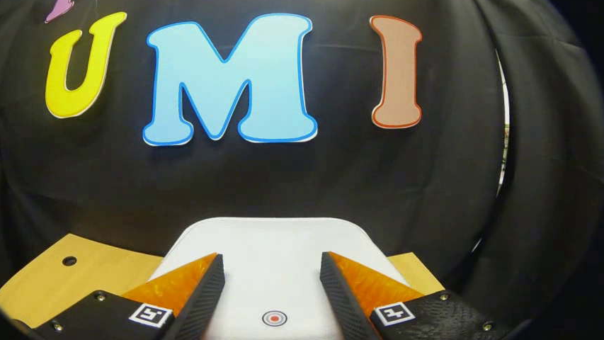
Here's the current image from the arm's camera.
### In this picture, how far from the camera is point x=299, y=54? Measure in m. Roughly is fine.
0.37 m

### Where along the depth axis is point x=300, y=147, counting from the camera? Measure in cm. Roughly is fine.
43 cm

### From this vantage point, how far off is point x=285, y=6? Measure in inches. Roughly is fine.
14 in

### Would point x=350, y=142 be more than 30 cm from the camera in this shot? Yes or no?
yes

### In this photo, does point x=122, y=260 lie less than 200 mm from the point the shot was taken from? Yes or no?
no

